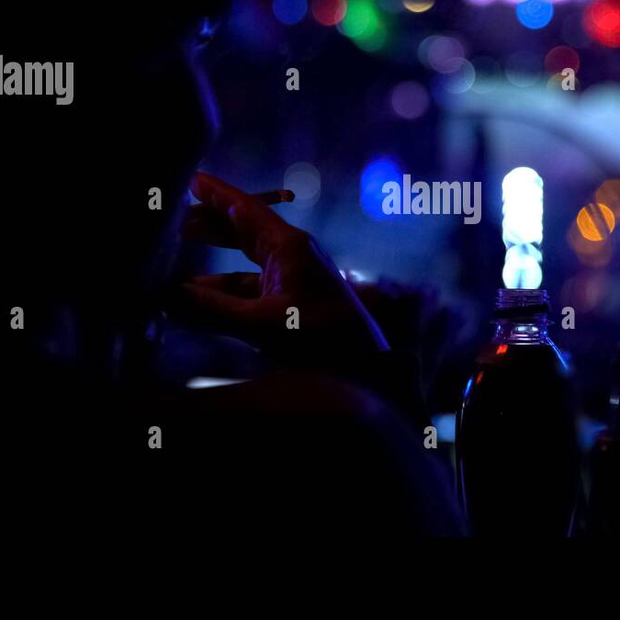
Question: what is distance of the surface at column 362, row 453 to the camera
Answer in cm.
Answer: About 47.0 centimeters.

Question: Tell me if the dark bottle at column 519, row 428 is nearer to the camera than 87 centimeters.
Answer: Yes.

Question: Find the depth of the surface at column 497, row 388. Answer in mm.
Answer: About 516 millimeters.

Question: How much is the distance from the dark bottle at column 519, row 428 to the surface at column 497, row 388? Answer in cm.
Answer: About 2.4 centimeters.

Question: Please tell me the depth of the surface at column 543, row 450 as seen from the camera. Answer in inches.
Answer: About 20.1 inches.

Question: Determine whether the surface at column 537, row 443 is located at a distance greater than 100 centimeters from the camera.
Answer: No.

